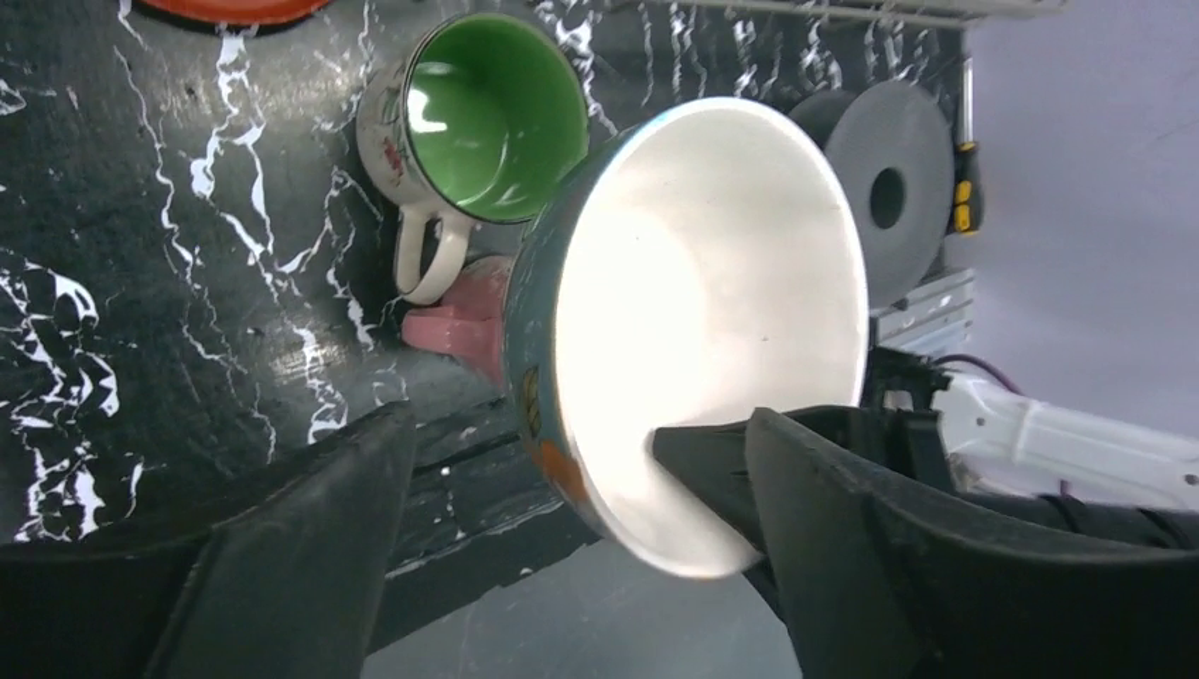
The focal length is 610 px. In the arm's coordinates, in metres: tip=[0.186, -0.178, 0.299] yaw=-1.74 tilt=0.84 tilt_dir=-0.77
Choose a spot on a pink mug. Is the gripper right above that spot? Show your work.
Pink mug: at (451, 328)
Going straight down, the gripper lands at: (560, 408)
Offset right in the picture: about 0.032 m (as if seen from straight overhead; perspective puts the point's pixel left of the landing spot)
Offset up in the picture: about -0.009 m (as if seen from straight overhead; perspective puts the point's pixel above the landing spot)
Picture right, in the arm's axes = (cos(yaw), sin(yaw)) = (cos(-1.74), sin(-1.74)) = (-0.168, -0.986)
Picture up, in the arm's axes = (-sin(yaw), cos(yaw)) = (0.986, -0.168)
Move = offset right * picture right + offset up * picture up = 0.032 * (-0.168, -0.986) + (-0.009) * (0.986, -0.168) = (-0.014, -0.030) m
Goal = tip + move = (0.186, -0.178) + (-0.014, -0.030) = (0.172, -0.208) m
Length of the move = sqrt((-0.014)^2 + (-0.030)^2) = 0.033 m
Lined up (within 0.02 m)? 0.033 >= 0.02, so no
